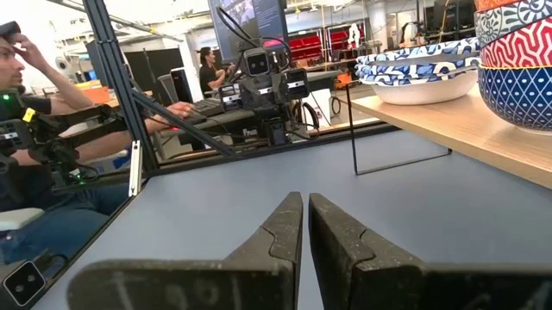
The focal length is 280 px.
Input: Left or right of the gripper: the red bowl near [522, 50]?
Output: Right.
Input: wrist view, how much up or down to line the jaws with the red bowl near [522, 50]? Roughly is fine.
Output: 0.06 metres up.
Input: Would a 0.1 metres advance of the TCP along its approach vector fall short of the red bowl near [522, 50]?
Output: Yes.
